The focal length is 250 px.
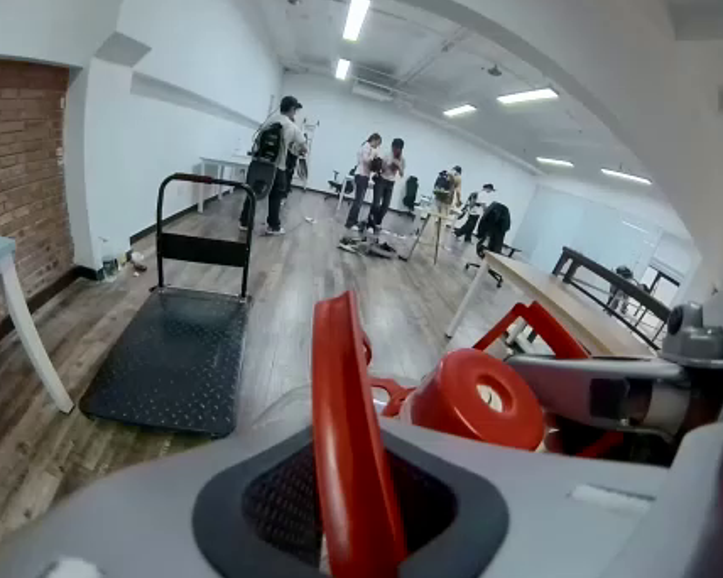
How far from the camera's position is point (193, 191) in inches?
108.39

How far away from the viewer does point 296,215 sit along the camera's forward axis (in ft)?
12.824

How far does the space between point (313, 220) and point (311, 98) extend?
12.868 feet

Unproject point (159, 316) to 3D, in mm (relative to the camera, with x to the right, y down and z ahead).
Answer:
(-980, 137, 1022)

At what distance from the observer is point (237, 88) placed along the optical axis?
297.6 centimetres

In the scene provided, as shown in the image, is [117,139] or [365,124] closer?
[117,139]

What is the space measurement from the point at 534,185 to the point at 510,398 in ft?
27.946

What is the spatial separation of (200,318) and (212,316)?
61 mm

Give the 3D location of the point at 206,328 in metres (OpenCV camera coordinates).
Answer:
(-0.737, 0.192, 1.083)

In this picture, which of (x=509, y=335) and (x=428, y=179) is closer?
(x=509, y=335)

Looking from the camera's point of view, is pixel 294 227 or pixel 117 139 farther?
pixel 294 227

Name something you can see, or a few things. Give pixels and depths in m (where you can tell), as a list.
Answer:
- cap [477,401]
- red bar [348,467]: 0.061 m

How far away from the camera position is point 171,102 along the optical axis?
1754 millimetres

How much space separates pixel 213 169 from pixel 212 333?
129.38 inches

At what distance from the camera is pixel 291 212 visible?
13.249 feet

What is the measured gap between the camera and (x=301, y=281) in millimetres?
2108

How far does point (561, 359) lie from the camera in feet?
0.458

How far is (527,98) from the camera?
3129 millimetres
